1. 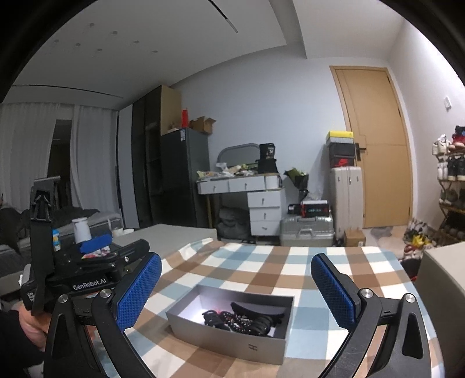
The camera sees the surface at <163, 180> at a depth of 2.3 metres.
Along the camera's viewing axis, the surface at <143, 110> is 2.4 metres out.
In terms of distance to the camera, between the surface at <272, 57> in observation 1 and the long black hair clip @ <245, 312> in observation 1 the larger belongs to the surface at <272, 57> in observation 1.
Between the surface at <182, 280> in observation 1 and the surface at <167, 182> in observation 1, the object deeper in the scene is the surface at <167, 182> in observation 1.
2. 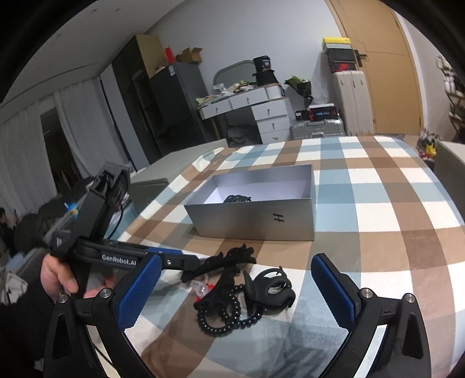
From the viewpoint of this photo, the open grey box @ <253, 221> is 0.2 metres away.
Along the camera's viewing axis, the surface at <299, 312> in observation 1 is 0.3 metres out.
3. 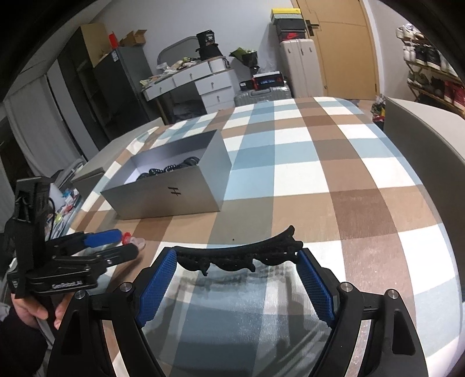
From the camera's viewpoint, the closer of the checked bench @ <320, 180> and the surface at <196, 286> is the surface at <196, 286>.
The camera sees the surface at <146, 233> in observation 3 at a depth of 0.2 metres.
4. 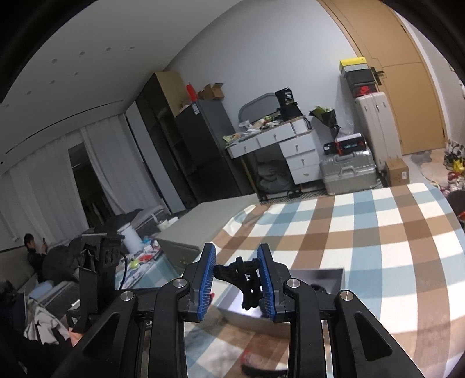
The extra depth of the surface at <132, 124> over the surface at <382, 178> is 1.6 metres.
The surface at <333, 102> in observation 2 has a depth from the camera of 1.6 metres.
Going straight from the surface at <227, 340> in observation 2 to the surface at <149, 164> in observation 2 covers 3.2 metres.
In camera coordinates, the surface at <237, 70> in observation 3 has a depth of 1.6 metres.
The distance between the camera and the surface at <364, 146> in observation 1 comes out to 1.7 metres.
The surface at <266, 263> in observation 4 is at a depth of 0.1 metres.
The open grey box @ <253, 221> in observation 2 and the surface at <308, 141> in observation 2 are 0.4 metres apart.
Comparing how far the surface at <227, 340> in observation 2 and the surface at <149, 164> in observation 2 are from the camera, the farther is the surface at <149, 164> in observation 2.
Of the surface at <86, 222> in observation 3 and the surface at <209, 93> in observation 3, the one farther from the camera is the surface at <209, 93> in observation 3.
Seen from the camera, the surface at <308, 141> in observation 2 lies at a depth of 0.5 metres.
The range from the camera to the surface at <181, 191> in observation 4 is 3.0 metres.
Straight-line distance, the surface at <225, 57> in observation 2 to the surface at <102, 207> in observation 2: 2.4 metres.
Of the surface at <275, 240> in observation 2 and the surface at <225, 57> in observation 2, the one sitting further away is the surface at <225, 57> in observation 2.
